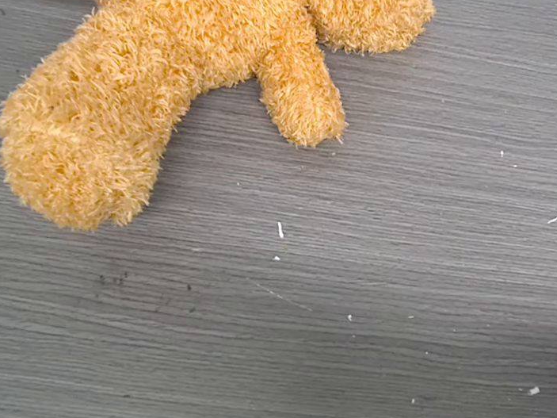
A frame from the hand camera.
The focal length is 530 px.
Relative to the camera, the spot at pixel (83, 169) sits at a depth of 27.4 centimetres.
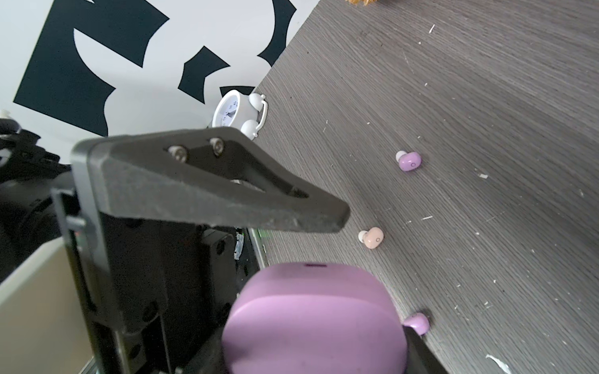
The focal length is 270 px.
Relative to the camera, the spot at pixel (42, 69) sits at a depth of 46.7 centimetres.
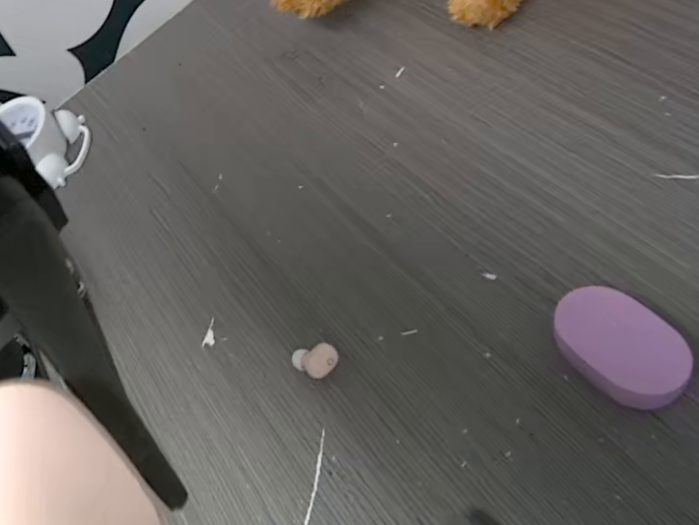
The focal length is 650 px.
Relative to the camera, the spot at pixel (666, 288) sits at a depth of 42.5 centimetres.
